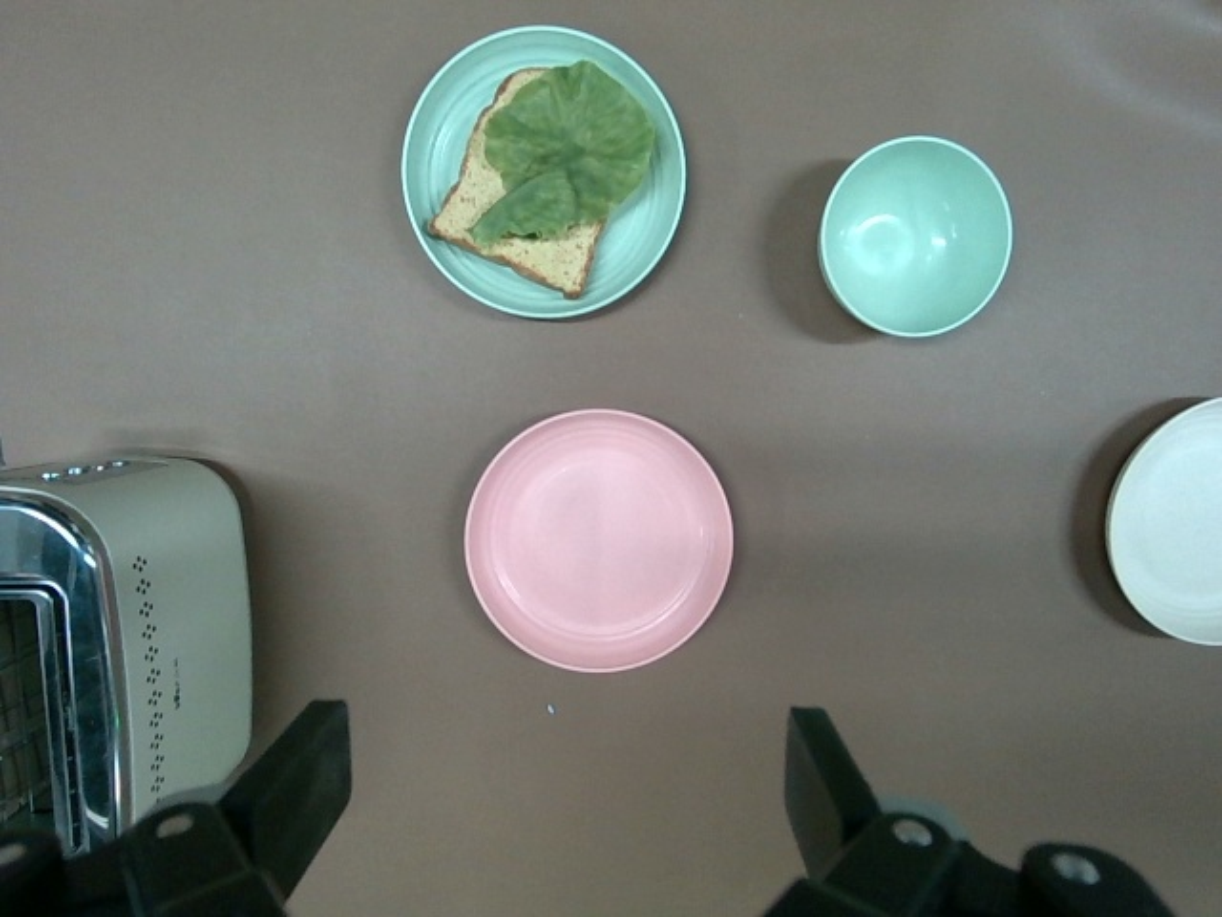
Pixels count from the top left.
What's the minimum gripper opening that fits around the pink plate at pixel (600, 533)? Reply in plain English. Close to 19.9cm.
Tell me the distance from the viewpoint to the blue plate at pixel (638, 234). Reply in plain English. About 54.0cm from the camera.
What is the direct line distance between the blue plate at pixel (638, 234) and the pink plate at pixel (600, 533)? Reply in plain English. It comes to 22.5cm.
